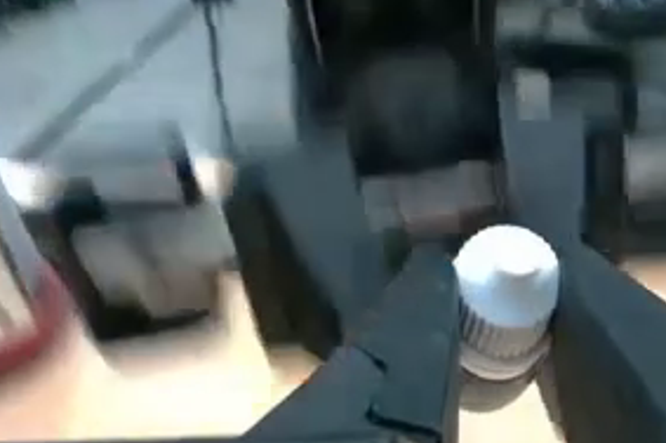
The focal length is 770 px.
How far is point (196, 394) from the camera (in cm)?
40.8
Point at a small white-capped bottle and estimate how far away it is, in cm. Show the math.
Pixel: (507, 260)
Endpoints: (507, 227), (507, 380)
Apparent span = 380 − 227 = 153 px
Physical span ≈ 2.0 cm
Depth = focal length × physical span / apparent span = 770 × 2.0 / 153 = 10.1 cm
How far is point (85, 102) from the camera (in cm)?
307.2
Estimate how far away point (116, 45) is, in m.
3.750
